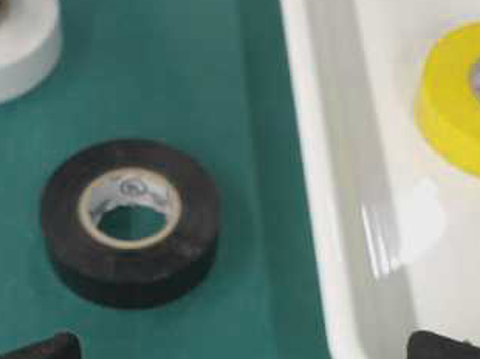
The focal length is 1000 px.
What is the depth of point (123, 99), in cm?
41.5
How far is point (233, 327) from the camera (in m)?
0.363
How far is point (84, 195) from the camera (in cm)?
36.8
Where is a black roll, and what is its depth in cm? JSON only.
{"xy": [143, 273], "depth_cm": 35.3}
